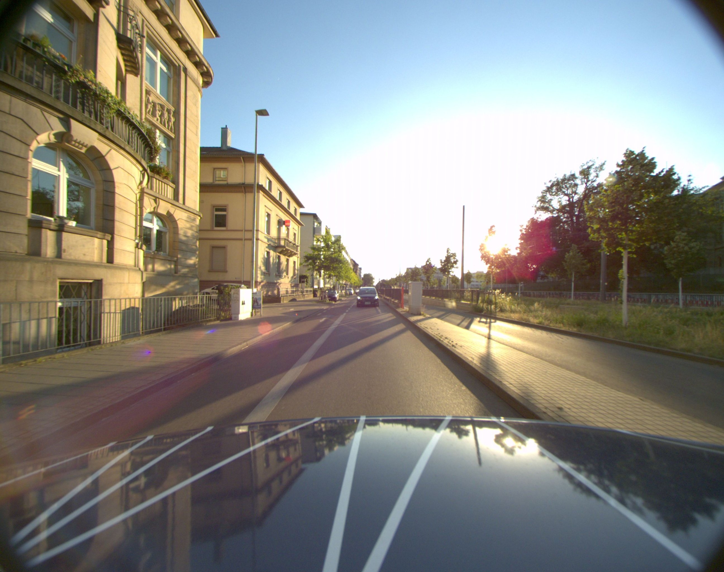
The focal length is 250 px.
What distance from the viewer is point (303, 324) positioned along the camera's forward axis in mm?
11729

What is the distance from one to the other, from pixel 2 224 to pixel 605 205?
55.3 feet

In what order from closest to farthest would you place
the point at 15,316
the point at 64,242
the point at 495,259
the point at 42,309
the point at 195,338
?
the point at 15,316 < the point at 42,309 < the point at 64,242 < the point at 195,338 < the point at 495,259

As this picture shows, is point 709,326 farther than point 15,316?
Yes

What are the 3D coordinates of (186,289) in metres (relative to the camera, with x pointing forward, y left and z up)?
(13.24, 9.23, -0.04)

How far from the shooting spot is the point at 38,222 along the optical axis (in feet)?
19.2

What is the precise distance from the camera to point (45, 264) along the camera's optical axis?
5.63 meters

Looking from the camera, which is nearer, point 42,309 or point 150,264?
point 42,309

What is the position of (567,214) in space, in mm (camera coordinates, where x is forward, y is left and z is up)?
(48803, -39152, 14295)

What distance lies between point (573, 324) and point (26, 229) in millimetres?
16623

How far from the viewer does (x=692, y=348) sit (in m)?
6.16

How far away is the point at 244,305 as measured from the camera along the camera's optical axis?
11.3 metres

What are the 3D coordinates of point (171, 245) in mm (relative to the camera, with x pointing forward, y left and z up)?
(12557, 9471, 2155)

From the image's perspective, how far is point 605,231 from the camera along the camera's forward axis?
934 centimetres

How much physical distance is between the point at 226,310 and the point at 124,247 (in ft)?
19.0

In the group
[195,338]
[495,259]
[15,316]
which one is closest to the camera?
[15,316]

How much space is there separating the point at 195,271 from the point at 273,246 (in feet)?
36.2

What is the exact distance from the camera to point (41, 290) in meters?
5.56

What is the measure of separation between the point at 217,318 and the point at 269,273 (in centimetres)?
1197

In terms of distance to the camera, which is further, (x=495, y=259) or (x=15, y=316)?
(x=495, y=259)

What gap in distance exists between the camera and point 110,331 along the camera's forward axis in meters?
6.98

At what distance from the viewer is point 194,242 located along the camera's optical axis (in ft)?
45.6

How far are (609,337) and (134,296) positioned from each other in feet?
49.6
